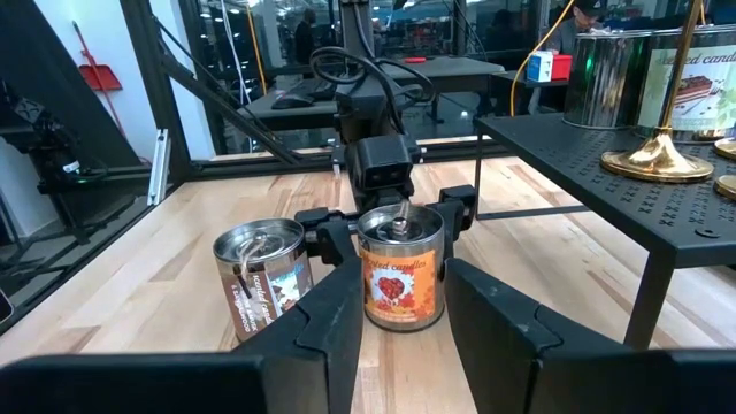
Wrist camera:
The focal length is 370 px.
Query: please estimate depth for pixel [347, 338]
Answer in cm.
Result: Somewhere near 7.6 cm.
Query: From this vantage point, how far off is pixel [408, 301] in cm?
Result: 32.2 cm or so.
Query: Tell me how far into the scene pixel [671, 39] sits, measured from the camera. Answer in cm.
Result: Its depth is about 31.9 cm.
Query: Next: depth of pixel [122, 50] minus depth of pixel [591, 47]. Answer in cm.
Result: Around 298.3 cm deeper.
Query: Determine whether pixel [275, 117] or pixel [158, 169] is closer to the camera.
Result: Pixel [158, 169].
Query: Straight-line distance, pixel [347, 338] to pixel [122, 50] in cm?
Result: 421.9 cm
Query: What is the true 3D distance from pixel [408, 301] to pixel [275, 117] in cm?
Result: Close to 88.2 cm.
